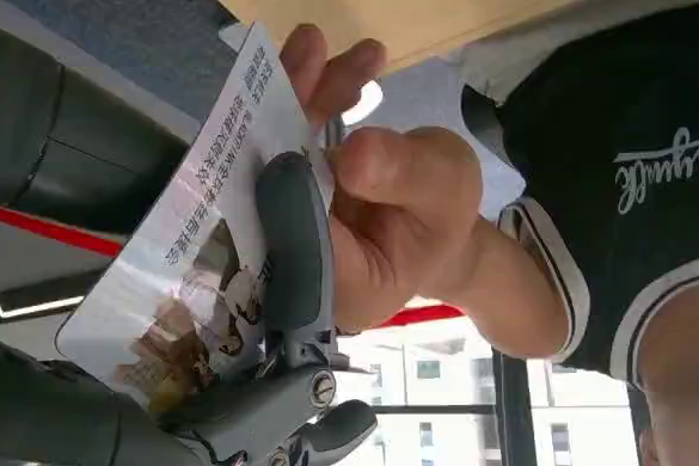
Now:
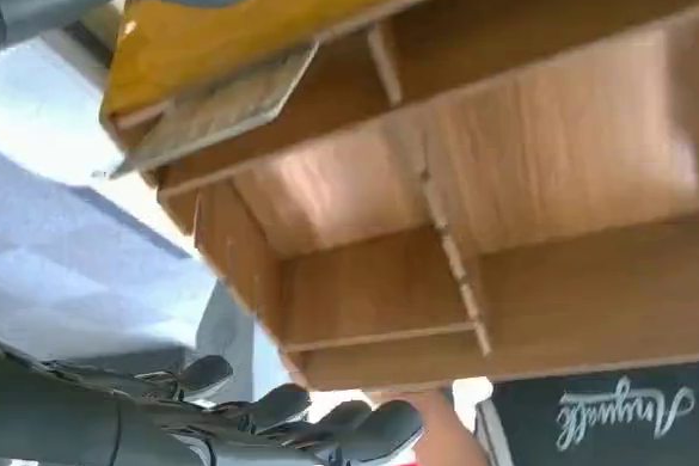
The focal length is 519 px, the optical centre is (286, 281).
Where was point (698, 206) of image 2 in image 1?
out of view
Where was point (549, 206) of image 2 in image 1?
out of view
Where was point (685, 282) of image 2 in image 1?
out of view
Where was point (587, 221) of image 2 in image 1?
out of view
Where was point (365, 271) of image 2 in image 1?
out of view
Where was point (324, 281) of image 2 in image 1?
out of view
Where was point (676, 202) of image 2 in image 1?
out of view
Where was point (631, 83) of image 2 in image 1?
out of view
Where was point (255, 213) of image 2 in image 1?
out of view
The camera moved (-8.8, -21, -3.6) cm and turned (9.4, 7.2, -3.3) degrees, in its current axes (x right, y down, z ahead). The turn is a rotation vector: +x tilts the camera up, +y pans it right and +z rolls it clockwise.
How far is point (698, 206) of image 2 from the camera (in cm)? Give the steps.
In image 1: out of view, so can't triangulate
Estimated depth ≈ 20.6 cm
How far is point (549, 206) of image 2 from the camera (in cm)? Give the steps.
In image 1: out of view, so can't triangulate
Estimated depth ≈ 22.0 cm
